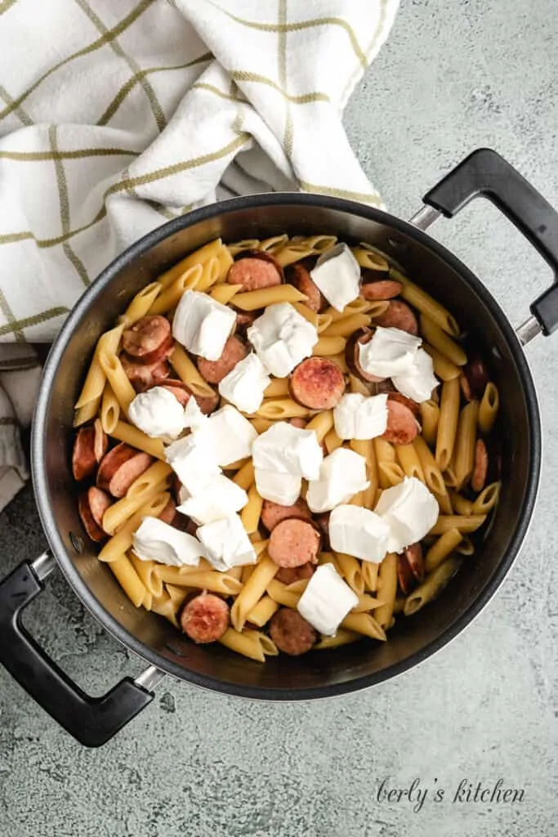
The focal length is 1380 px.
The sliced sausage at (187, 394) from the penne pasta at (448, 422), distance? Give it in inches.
5.7 inches
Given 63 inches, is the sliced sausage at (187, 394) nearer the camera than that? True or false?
true
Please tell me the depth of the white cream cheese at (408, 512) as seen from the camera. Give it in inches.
29.5 inches
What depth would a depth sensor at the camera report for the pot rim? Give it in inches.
28.2 inches
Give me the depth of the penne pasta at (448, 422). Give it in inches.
30.3 inches
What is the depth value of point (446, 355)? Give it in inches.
30.7 inches
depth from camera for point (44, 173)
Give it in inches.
30.8 inches
